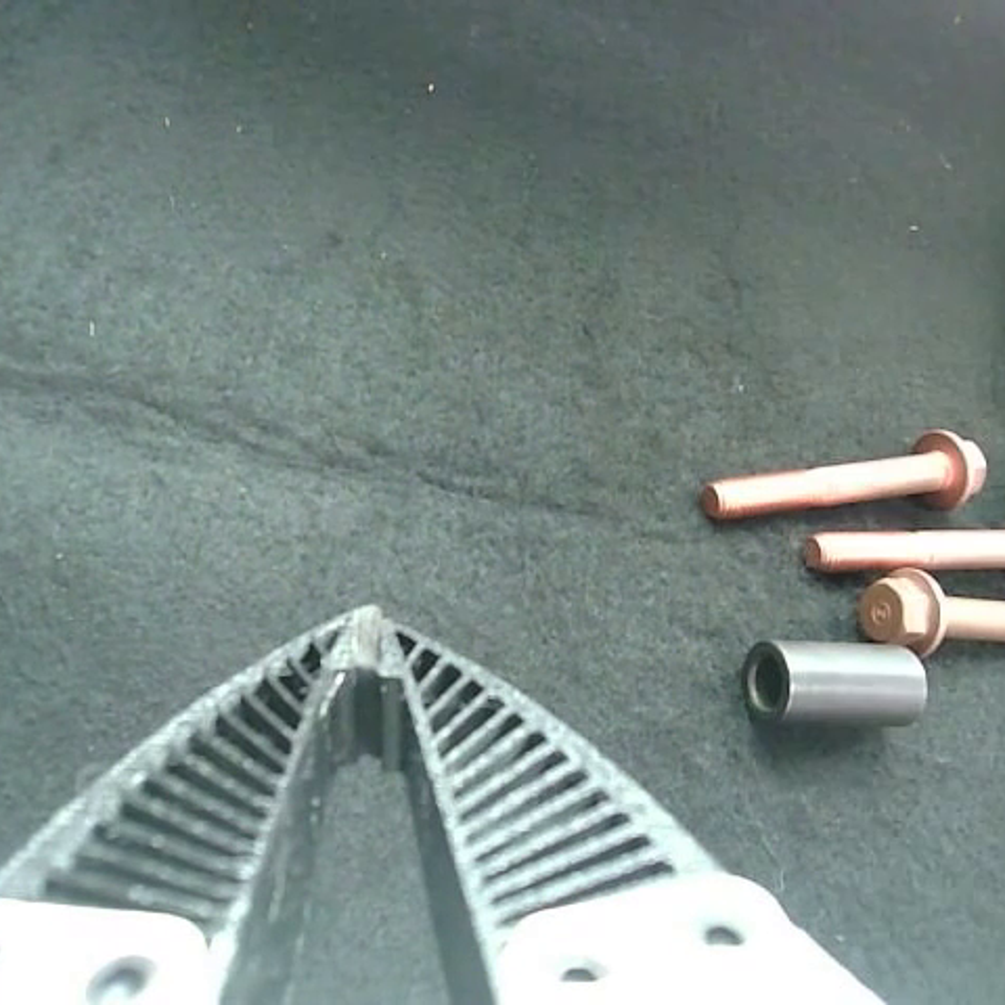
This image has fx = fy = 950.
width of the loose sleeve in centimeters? From the image, the width of the loose sleeve is estimated at 1.6 centimeters.
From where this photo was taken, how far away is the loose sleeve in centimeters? The camera is separated from the loose sleeve by 19.0 centimeters.
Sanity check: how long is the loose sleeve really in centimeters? In the real world, the longest dimension of the loose sleeve is about 3.6 centimeters.
